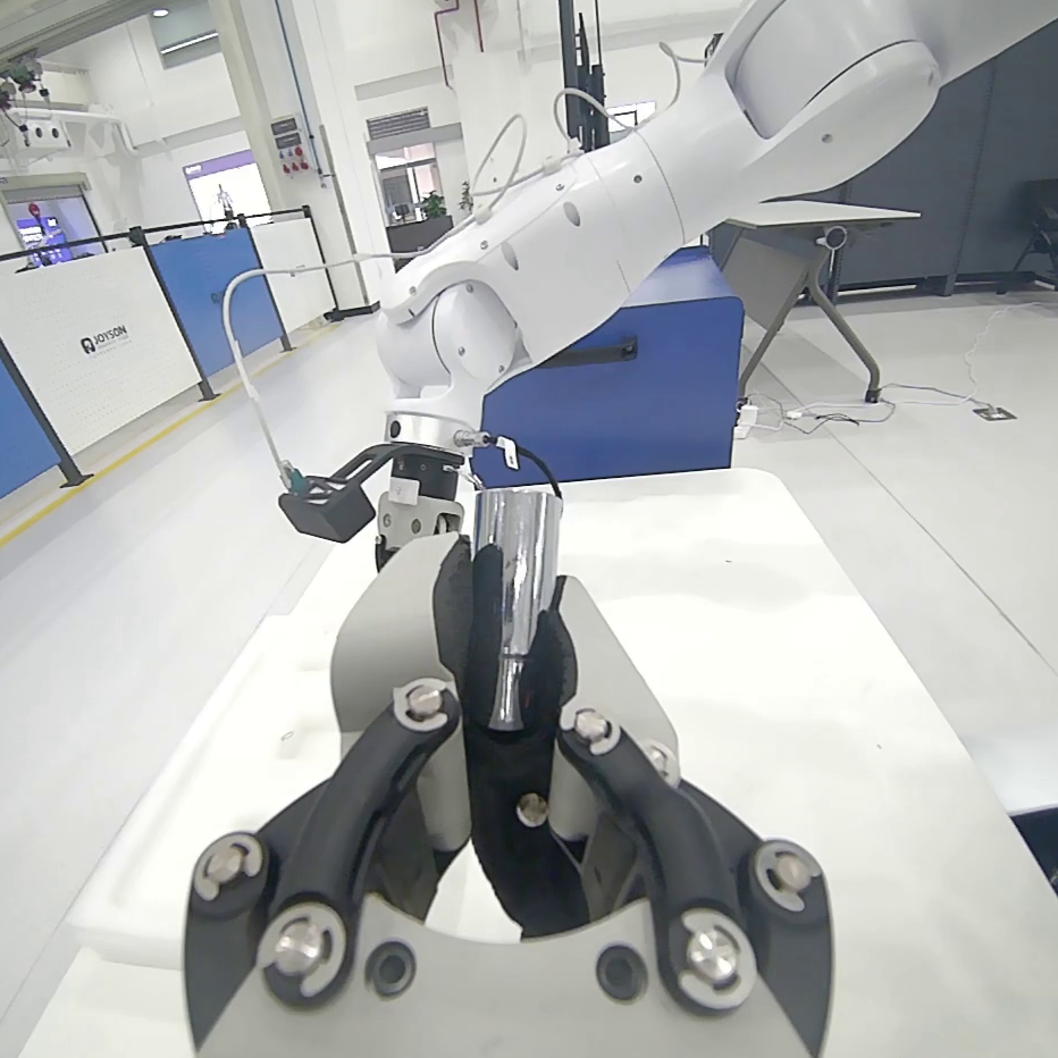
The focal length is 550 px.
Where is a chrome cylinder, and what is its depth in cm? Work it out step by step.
Pixel: (518, 522)
Opposite edges: (508, 729), (519, 488)
Apparent size = √((519 − 508)² + (729 − 488)²) = 241 px
Physical size ≈ 5.4 cm
Depth = focal length × physical size ÷ apparent size = 550 × 5.4 ÷ 241 = 12.3 cm
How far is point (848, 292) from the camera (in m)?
3.780
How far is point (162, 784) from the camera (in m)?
0.392
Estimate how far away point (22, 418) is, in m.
2.756
